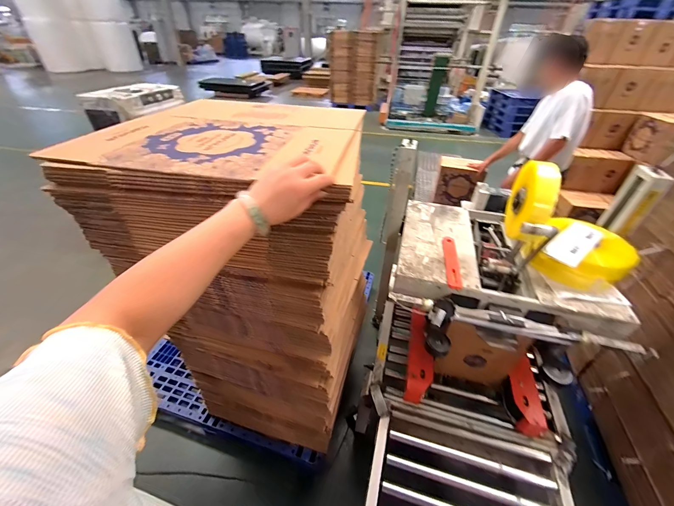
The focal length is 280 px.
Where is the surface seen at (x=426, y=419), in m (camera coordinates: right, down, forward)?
(0.336, 0.624, 1.065)

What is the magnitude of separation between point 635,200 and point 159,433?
2287 mm

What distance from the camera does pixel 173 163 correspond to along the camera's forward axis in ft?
1.716

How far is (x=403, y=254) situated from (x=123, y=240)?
80.9 cm

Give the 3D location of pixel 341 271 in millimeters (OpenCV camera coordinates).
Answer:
(12, 56, 877)

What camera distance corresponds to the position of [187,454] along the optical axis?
1.455 metres

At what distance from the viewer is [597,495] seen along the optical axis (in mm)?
1355

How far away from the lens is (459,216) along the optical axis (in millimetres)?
1269

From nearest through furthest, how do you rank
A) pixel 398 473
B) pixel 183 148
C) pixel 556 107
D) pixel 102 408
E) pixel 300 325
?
pixel 102 408, pixel 183 148, pixel 300 325, pixel 398 473, pixel 556 107

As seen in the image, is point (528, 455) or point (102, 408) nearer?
point (102, 408)

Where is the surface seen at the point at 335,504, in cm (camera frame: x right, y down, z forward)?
(-0.5, 115.7, 130.4)

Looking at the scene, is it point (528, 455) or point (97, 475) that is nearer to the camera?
point (97, 475)

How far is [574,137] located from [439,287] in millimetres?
1511

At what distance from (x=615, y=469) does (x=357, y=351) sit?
1336 millimetres

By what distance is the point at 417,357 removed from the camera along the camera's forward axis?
1091 millimetres

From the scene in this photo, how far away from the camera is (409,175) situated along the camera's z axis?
42.52 inches

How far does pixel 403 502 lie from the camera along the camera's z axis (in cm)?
103.1

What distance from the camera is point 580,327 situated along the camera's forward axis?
2.822ft

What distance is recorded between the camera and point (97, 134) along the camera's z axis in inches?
25.41

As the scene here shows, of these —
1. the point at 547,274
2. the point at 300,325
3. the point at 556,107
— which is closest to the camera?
the point at 300,325

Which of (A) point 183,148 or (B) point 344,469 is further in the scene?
(B) point 344,469

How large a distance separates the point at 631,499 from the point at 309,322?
5.270 ft

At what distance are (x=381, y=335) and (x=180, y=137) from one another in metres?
1.091
